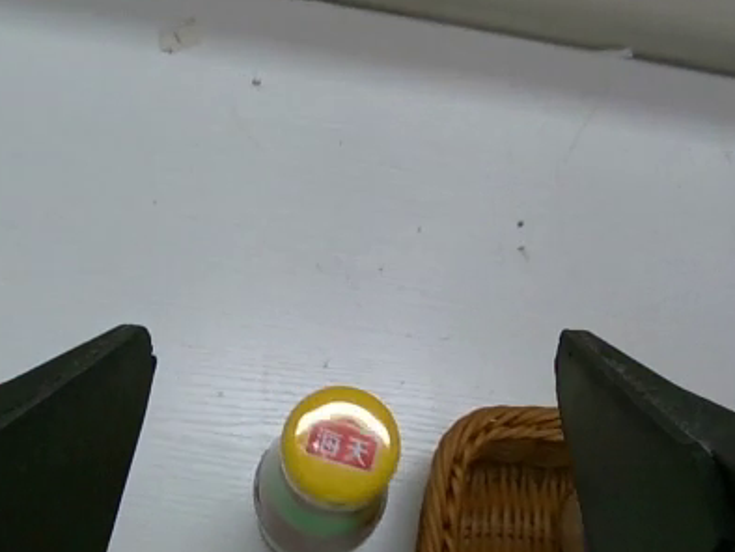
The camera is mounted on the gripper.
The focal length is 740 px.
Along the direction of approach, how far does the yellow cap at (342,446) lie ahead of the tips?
0.6 cm.
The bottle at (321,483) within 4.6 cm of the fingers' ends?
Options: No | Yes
No
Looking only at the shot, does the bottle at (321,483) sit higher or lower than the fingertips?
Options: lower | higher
lower
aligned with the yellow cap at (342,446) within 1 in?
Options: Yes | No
No
